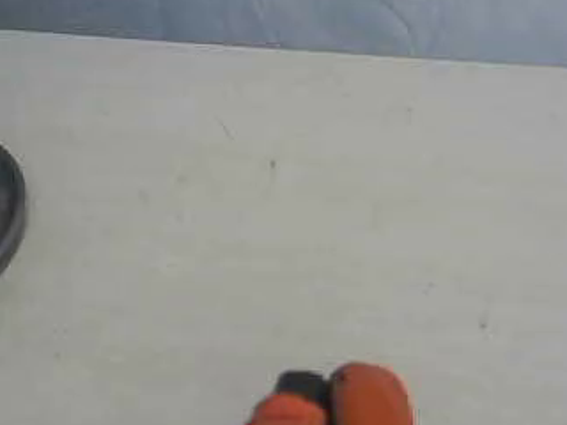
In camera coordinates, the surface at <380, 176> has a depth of 0.532 meters.
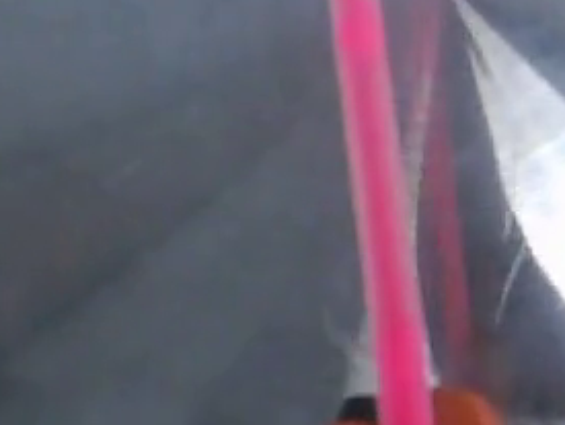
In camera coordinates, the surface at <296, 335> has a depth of 0.160 meters.
